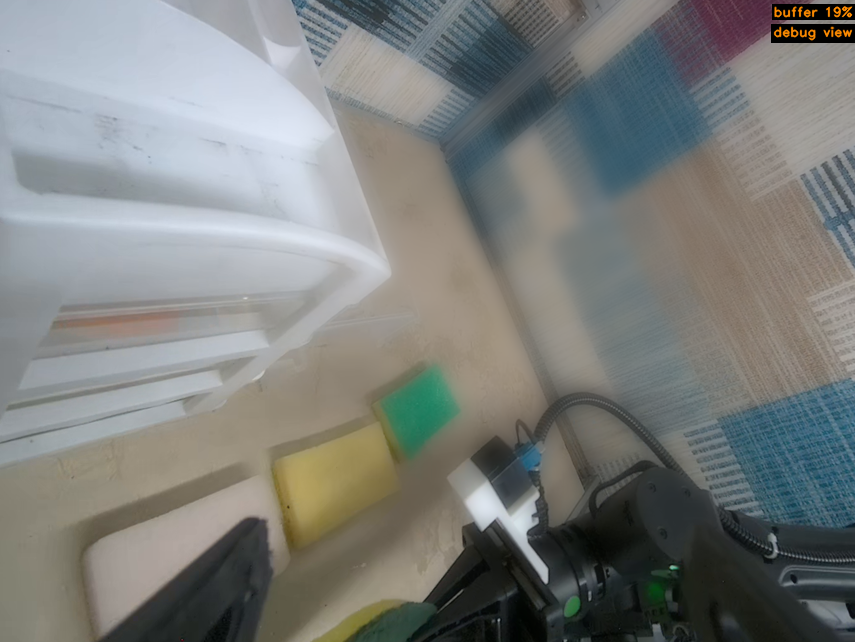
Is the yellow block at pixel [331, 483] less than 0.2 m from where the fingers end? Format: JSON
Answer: {"estimate": false}
